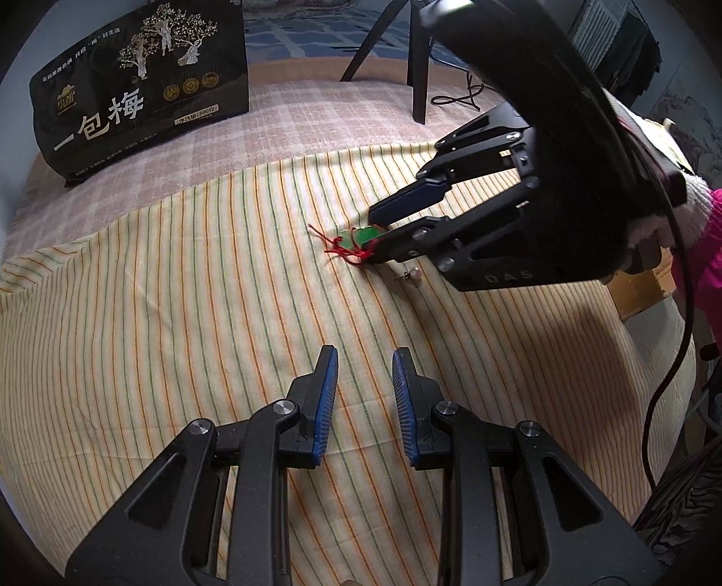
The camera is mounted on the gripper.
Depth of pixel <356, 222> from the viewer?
The depth of pixel <356, 222> is 179 mm.
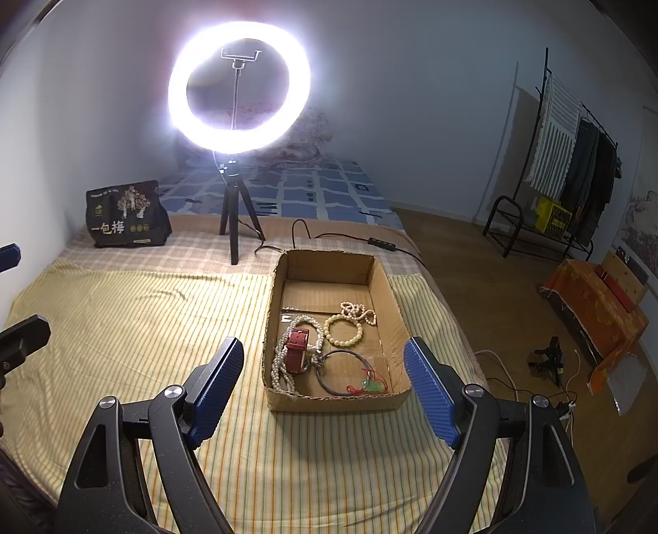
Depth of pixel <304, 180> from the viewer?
The depth of pixel <304, 180> is 1021 mm.
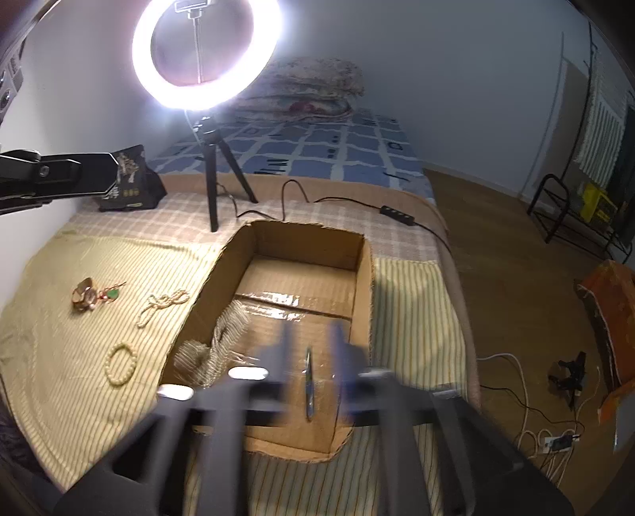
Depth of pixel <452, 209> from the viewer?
The depth of pixel <452, 209> is 1123 mm.
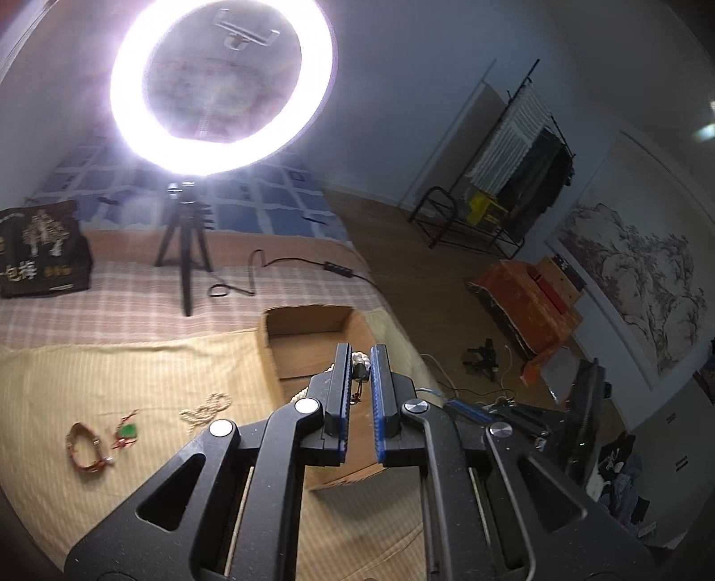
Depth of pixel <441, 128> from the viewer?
The depth of pixel <441, 128> is 1775 mm.
